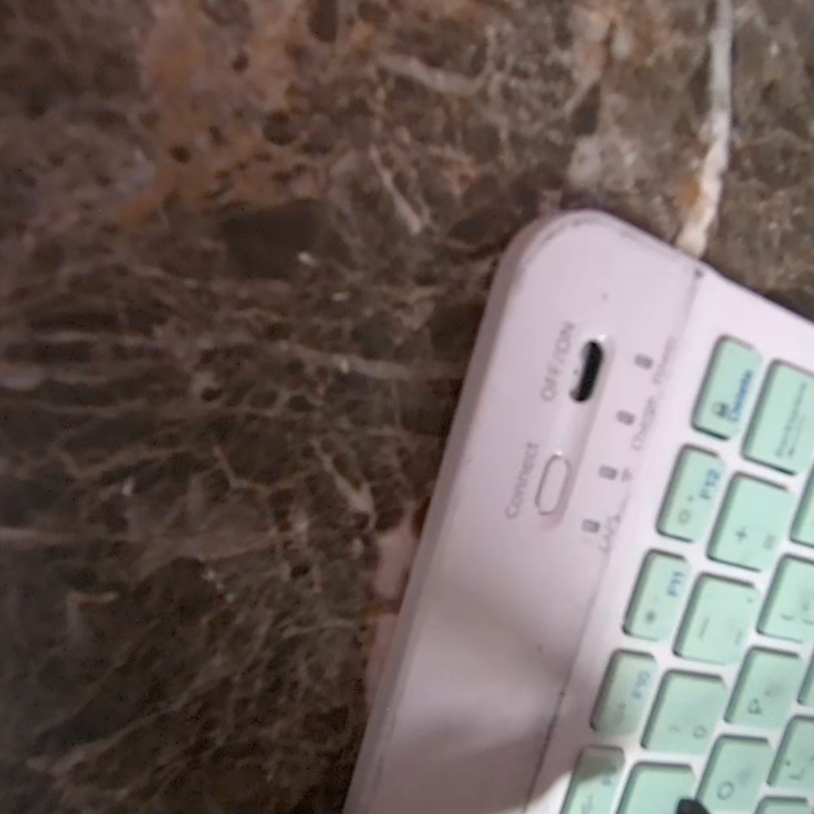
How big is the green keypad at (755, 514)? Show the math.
Physical size ≈ 1.5 cm
Opposite edges: (738, 566), (766, 482)
Apparent size = sqrt((766 - 738)^2 + (566 - 482)^2) = 89 px
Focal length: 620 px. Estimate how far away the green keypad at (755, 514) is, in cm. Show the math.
Distance from the camera = focal length * physical size / apparent size = 620 * 1.5 / 89 = 10.4 cm
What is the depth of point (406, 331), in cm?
8.7
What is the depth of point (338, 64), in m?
0.078
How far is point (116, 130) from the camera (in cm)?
7.2
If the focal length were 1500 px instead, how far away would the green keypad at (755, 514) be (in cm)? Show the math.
Distance from the camera = focal length * physical size / apparent size = 1500 * 1.5 / 89 = 25.3 cm
